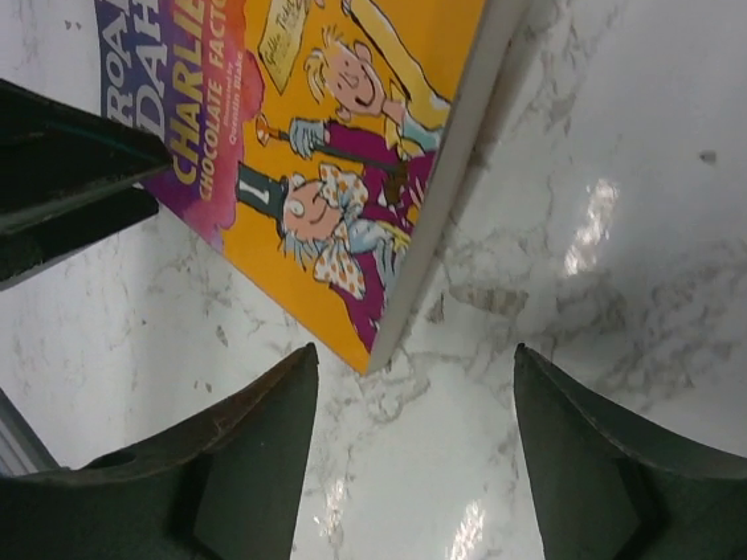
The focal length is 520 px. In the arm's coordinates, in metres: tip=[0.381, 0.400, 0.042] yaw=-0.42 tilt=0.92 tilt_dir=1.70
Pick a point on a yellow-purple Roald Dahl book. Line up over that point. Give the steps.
Yellow-purple Roald Dahl book: at (296, 89)
Where the gripper would land: (463, 342)
Offset right in the image ≈ -0.048 m
Offset up in the image ≈ 0.083 m
Image right, in the arm's axes = (cos(yaw), sin(yaw)) = (cos(-0.42), sin(-0.42)) = (0.913, -0.408)
Image up, in the arm's axes = (-sin(yaw), cos(yaw)) = (0.408, 0.913)
Move = offset right × image right + offset up × image up = -0.048 × (0.913, -0.408) + 0.083 × (0.408, 0.913) = (-0.010, 0.095) m
Target = tip + move = (0.381, 0.400) + (-0.010, 0.095) = (0.371, 0.495) m
Length of the move = √((-0.010)² + 0.095²) = 0.096 m
Lined up to begin with (within 0.02 m)? 0.096 ≥ 0.02, so no
